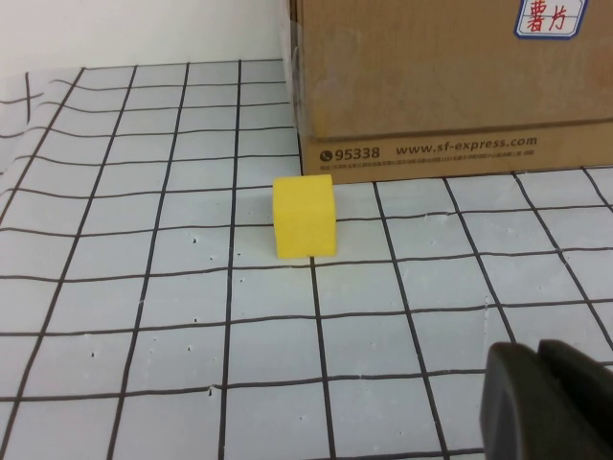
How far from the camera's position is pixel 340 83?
13.73 inches

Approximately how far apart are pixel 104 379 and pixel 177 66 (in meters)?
0.358

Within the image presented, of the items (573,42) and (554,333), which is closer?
(554,333)

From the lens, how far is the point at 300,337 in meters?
0.304

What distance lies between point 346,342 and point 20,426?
0.159m

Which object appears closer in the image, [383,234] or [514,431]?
[514,431]

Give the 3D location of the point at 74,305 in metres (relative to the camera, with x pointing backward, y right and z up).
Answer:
(-0.327, -0.128, -0.035)

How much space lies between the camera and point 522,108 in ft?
1.221

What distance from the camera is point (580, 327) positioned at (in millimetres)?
306

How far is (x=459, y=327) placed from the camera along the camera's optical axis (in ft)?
1.009

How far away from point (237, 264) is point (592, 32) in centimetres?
24.7

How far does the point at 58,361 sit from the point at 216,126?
240 millimetres

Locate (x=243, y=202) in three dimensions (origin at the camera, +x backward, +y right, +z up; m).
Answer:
(-0.394, -0.040, 0.027)

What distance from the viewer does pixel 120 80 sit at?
1.758 feet

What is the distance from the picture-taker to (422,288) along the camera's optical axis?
0.329 metres

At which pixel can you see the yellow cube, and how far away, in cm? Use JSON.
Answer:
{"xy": [305, 216], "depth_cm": 33.0}

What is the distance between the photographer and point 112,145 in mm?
453

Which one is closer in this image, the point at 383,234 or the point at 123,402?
the point at 123,402
